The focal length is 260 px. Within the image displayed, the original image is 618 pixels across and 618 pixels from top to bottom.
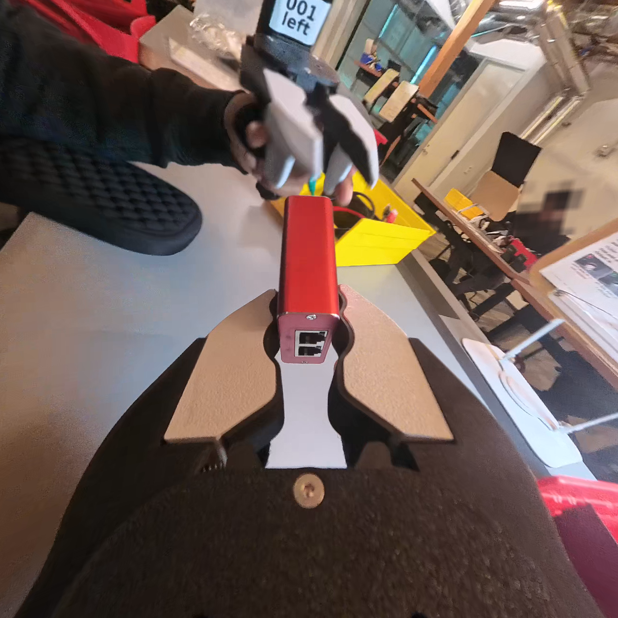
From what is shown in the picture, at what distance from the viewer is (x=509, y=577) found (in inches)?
1.56

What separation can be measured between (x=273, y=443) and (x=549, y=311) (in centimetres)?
171.3

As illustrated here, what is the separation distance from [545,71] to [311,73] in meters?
5.92

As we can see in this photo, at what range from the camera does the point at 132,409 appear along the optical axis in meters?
0.07

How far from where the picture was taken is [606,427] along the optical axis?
5.212 ft

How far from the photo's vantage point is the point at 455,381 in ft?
0.25

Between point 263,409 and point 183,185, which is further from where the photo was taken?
point 183,185

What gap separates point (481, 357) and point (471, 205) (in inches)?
76.41

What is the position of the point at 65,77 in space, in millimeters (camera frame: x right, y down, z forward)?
(-203, -193, 216)

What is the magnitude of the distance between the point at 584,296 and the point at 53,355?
628mm

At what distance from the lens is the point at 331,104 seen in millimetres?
191

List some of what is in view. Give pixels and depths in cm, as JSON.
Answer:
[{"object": "red switch", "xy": [308, 267], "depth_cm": 10.3}]

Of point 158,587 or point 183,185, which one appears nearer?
point 158,587

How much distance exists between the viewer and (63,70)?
0.21m

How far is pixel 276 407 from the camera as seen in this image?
71mm

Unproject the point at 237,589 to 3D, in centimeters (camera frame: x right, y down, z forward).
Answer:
(-1.1, 4.2, 3.9)

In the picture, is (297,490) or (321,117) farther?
(321,117)

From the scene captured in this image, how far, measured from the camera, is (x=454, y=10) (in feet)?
13.21
